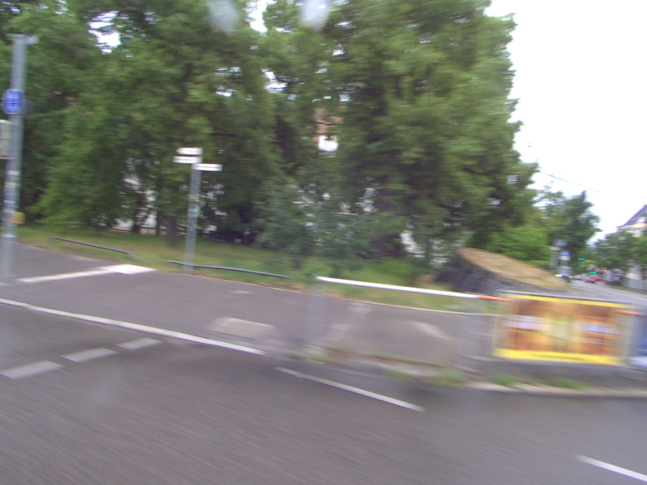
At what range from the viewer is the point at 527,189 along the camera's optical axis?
61.4 feet

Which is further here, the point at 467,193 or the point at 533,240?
the point at 533,240

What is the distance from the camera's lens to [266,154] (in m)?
15.4

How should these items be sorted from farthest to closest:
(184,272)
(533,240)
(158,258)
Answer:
(533,240) → (158,258) → (184,272)

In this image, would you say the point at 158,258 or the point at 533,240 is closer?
the point at 158,258

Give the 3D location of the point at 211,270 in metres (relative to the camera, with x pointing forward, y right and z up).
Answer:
(10.27, -2.87, -0.71)

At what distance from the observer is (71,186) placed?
1396cm

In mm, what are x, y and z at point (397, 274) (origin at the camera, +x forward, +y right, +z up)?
(11986, 2250, -929)

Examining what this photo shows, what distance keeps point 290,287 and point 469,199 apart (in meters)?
5.35

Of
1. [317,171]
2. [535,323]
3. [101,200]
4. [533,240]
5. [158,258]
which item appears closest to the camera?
[535,323]

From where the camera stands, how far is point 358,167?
1213cm

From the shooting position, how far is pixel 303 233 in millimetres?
10758

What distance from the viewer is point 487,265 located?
12224mm

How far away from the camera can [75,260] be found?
10.4 m

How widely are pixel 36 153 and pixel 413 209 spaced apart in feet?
60.4

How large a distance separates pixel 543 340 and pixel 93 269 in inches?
364

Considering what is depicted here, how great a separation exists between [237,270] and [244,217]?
19362 mm

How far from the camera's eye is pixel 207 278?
9.68 m

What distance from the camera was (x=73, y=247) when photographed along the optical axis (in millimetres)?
12145

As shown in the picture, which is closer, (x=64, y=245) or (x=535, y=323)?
(x=535, y=323)

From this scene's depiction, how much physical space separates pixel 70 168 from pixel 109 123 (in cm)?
297

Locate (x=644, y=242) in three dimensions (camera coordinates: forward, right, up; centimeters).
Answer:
(5669, 4638, 0)

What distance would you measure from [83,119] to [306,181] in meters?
9.33
